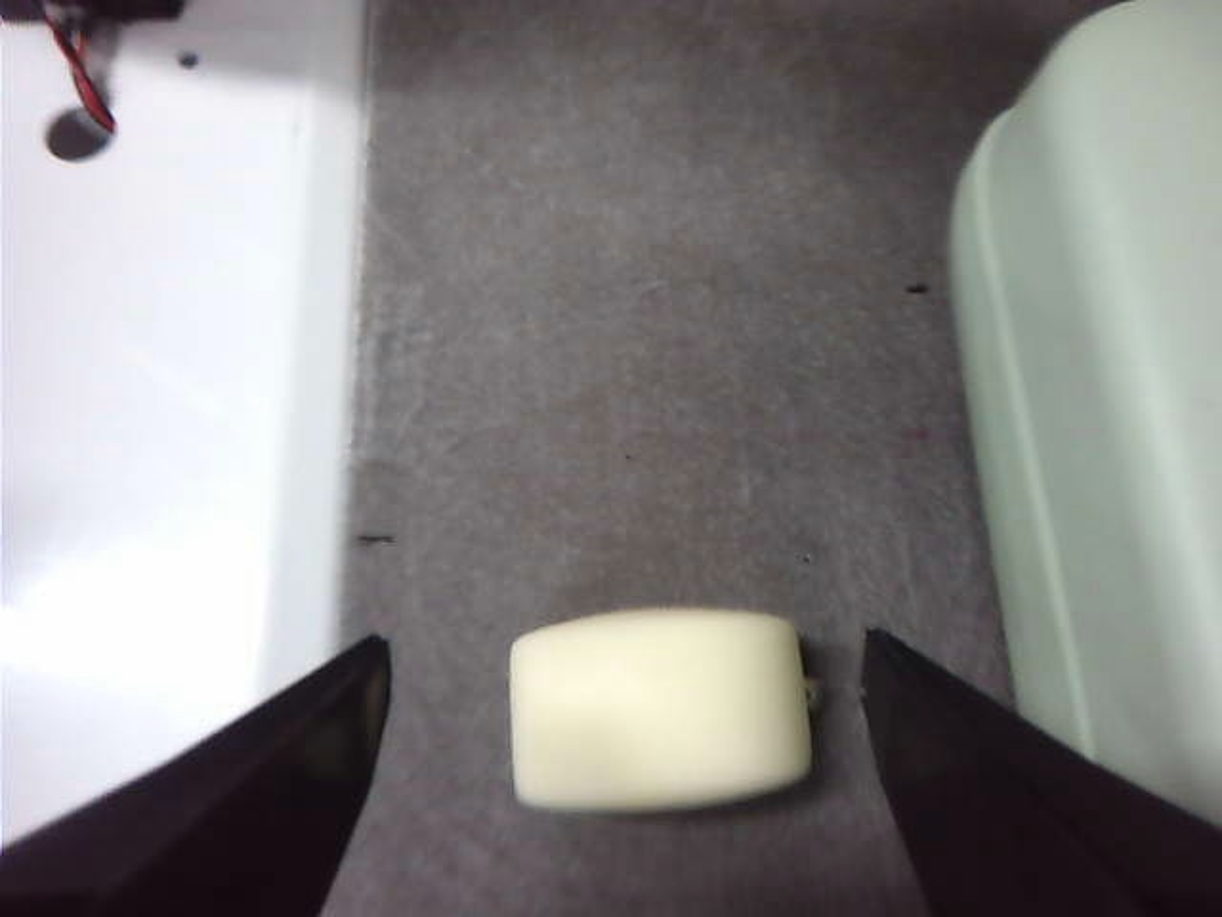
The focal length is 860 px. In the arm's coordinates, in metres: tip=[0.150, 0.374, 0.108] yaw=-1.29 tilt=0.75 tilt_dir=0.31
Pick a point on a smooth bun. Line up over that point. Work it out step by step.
Smooth bun: pixel (659, 709)
Spot straight below the gripper: (634, 695)
Error right in the picture ≈ 0.005 m
Error up in the picture ≈ -0.002 m
Picture right, in the arm's axes = (cos(yaw), sin(yaw)) = (cos(-1.29), sin(-1.29)) = (0.277, -0.961)
Picture up, in the arm's axes = (-sin(yaw), cos(yaw)) = (0.961, 0.277)
Move = error right · picture right + error up · picture up = 0.005 · (0.277, -0.961) + (-0.002) · (0.961, 0.277) = (-0.001, -0.005) m
Goal = tip + move = (0.150, 0.374) + (-0.001, -0.005) = (0.149, 0.369) m
Length of the move = √((-0.001)² + (-0.005)²) = 0.005 m
Already lined up (within 0.02 m)? 0.005 < 0.02, so yes
